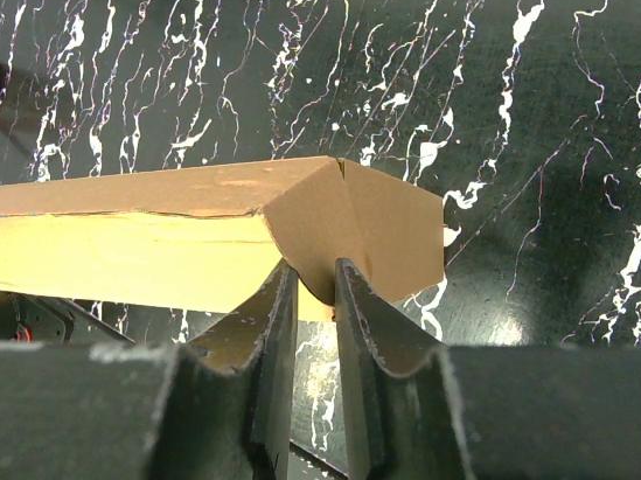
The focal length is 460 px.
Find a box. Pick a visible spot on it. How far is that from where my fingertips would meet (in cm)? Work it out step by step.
Where the fingertips would meet: at (315, 264), depth ≈ 14.9 cm
Box: at (185, 237), depth ≈ 20.2 cm
Ahead = object depth - fingertip depth = 20.2 - 14.9 = 5.3 cm
Right of the fingertips ≈ -5.8 cm
Down from the fingertips ≈ -0.5 cm
Distance = sqrt(ahead^2 + right^2 + down^2) = sqrt(5.3^2 + (-5.8)^2 + (-0.5)^2) = 7.9 cm
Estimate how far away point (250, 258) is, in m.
0.185
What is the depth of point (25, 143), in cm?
56.0
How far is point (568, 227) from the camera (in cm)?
29.4
